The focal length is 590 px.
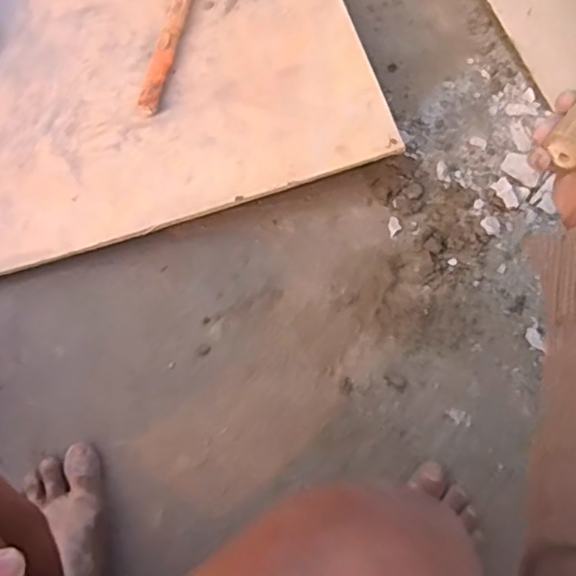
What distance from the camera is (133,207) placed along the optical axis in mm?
687

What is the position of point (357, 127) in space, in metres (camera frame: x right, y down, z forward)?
(0.080, -0.186, 0.663)

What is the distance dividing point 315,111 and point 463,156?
197 mm

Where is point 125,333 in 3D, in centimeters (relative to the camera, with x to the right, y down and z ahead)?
(-18.4, 4.8, 69.1)

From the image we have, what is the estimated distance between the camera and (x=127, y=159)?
71.9 centimetres

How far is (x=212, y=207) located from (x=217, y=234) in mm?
60

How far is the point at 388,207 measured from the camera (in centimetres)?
71.1

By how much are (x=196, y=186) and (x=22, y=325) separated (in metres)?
0.252

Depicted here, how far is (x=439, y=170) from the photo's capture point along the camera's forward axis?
720 mm

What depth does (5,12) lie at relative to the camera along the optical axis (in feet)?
2.705

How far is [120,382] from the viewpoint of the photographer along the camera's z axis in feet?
2.206

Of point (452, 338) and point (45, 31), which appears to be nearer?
point (452, 338)

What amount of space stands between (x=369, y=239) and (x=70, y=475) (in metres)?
0.405

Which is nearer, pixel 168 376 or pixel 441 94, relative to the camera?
pixel 168 376

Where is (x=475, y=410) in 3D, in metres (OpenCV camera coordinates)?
(0.196, 0.125, 0.636)

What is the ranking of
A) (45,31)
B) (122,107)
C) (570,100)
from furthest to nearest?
1. (45,31)
2. (122,107)
3. (570,100)

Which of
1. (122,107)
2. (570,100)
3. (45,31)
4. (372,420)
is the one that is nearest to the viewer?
(570,100)

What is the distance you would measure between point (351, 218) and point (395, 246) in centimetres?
6.4

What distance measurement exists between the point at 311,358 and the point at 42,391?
294mm

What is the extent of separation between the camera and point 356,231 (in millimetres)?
709

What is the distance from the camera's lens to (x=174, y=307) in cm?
69.4

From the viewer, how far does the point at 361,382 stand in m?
0.655

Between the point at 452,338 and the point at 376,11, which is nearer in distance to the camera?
the point at 452,338
